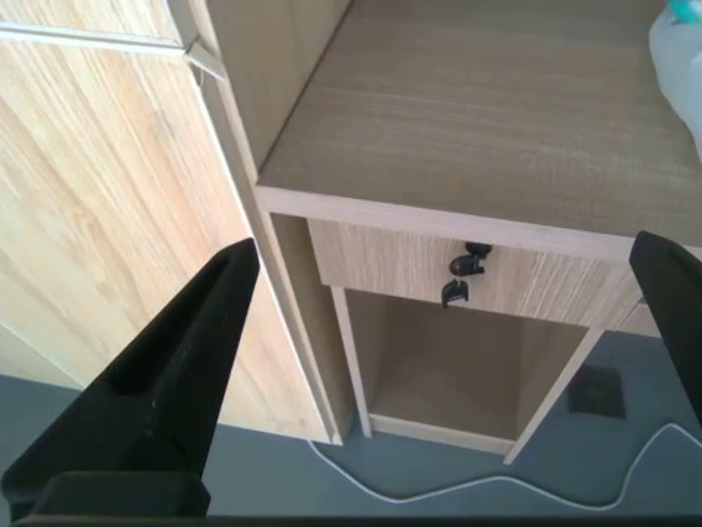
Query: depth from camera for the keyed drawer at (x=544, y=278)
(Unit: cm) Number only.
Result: 36
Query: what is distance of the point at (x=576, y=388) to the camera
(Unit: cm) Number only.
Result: 88
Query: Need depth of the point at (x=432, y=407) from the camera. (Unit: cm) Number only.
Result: 77
